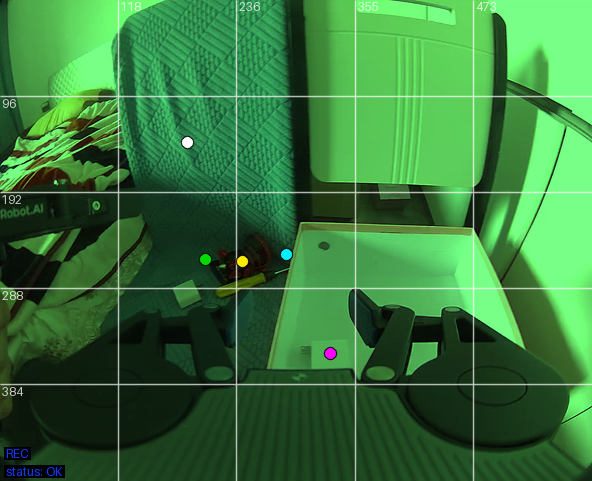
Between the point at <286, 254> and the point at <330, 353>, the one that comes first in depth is the point at <330, 353>.
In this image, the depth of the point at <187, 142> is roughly 438 mm.
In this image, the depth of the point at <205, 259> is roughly 557 mm.
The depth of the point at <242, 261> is 490 mm.
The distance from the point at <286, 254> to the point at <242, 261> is 85 mm.
